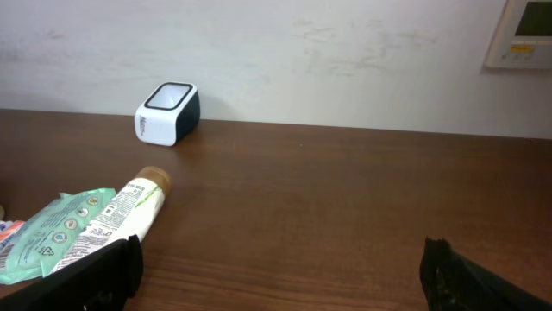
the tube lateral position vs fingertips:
0.163 m to the left
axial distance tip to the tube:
0.171 m
